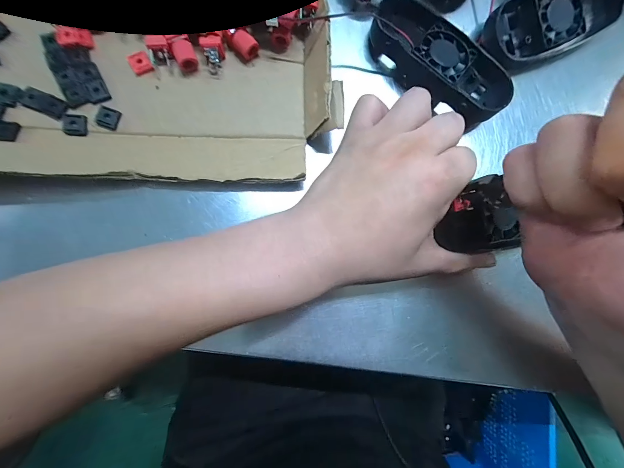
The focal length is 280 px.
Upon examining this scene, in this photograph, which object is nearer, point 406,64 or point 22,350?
point 22,350

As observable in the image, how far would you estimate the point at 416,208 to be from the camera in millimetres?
151

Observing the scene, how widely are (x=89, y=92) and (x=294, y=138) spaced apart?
0.142 meters

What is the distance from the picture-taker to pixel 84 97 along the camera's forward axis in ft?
0.618

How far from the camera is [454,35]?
20.7 centimetres

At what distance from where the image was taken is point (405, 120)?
165 millimetres

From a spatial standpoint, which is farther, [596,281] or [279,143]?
[279,143]

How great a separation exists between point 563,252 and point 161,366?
1.537ft

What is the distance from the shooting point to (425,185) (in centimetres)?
15.0

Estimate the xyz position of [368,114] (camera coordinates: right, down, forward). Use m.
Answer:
(0.036, -0.077, 0.178)

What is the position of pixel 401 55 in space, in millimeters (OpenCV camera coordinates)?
(65, -131, 201)

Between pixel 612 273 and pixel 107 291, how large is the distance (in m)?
0.256

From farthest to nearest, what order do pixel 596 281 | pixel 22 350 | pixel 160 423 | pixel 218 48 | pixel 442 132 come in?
1. pixel 160 423
2. pixel 218 48
3. pixel 442 132
4. pixel 596 281
5. pixel 22 350

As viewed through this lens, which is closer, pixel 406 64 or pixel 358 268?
pixel 358 268

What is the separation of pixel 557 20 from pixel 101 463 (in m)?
0.586

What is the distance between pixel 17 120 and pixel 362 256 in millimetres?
243

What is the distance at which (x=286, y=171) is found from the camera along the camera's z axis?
194 mm

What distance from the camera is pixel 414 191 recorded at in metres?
0.150

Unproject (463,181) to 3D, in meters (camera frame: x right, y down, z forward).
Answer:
(0.087, -0.030, 0.158)

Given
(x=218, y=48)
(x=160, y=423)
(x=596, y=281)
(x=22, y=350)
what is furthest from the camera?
(x=160, y=423)

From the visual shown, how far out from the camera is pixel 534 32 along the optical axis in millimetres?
213

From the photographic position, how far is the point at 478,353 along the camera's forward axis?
8.95 inches

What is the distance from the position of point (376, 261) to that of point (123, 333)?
0.607ft
